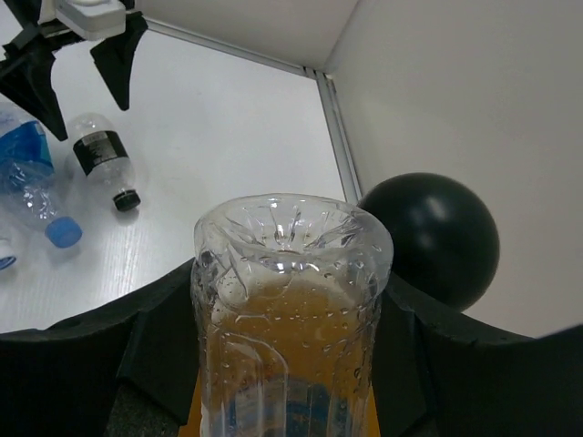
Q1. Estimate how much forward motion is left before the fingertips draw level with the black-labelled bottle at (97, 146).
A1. It's 286 mm.

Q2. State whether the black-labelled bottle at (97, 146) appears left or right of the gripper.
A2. Left, that's it.

